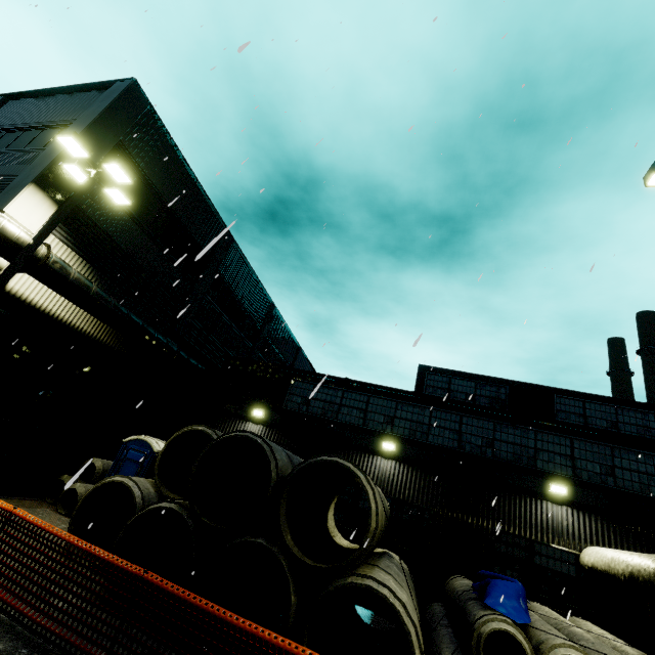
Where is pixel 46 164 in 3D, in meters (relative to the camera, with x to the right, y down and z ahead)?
(-9.27, -5.39, 10.80)

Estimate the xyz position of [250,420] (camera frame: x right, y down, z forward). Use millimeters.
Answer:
(-3587, 4300, 15203)

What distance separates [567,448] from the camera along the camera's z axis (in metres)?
12.2

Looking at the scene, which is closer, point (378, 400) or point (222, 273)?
point (378, 400)

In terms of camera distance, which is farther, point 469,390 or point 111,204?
point 469,390

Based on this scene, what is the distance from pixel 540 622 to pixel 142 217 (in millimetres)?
18715

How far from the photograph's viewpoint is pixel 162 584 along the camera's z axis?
15.4 ft

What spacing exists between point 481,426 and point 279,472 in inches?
377

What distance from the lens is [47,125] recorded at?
43.0 feet

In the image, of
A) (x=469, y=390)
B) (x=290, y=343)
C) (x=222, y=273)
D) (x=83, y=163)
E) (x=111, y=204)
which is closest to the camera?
(x=83, y=163)

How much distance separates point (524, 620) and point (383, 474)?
6.78 meters

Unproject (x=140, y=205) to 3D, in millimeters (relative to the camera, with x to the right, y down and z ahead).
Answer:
(-8265, -5412, 14492)

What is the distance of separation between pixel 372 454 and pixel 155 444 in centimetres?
814

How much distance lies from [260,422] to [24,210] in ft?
37.3

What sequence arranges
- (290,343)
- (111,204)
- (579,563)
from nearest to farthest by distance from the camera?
(579,563) → (111,204) → (290,343)

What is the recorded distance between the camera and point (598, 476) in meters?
11.6

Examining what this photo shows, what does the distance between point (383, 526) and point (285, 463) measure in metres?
2.61

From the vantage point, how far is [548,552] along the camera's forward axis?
35.7 feet

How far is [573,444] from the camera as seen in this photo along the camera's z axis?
482 inches

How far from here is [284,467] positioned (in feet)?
24.0

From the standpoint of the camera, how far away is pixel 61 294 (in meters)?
10.9

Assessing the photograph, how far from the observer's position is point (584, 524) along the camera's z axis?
10.9 metres

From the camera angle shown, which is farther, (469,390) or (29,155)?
(469,390)
